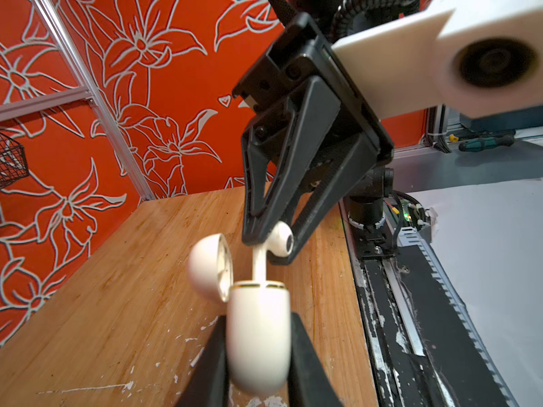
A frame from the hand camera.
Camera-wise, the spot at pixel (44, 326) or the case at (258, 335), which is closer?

the case at (258, 335)

